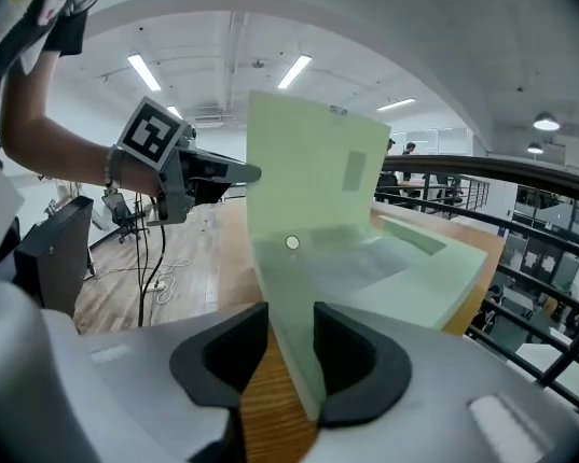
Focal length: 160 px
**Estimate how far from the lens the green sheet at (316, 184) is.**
In camera coordinates, the green sheet at (316, 184) has a depth of 28 cm.

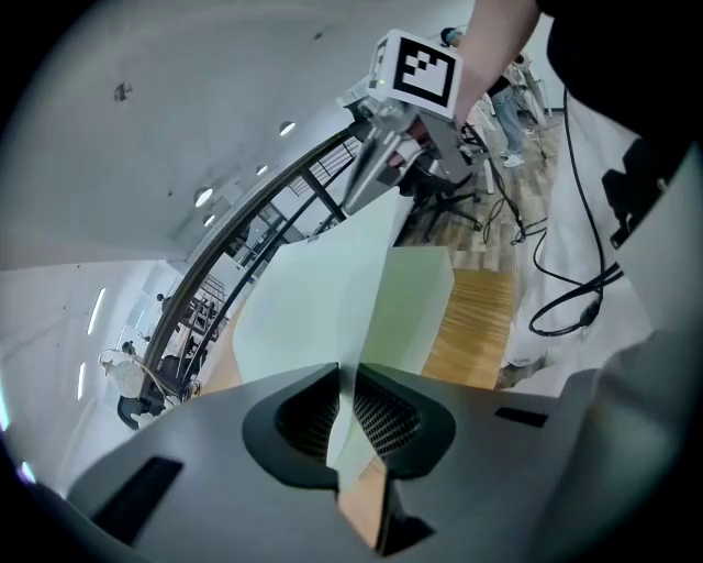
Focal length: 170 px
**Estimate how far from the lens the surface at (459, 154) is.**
In camera coordinates, the surface at (459, 154) has a depth of 14 cm.

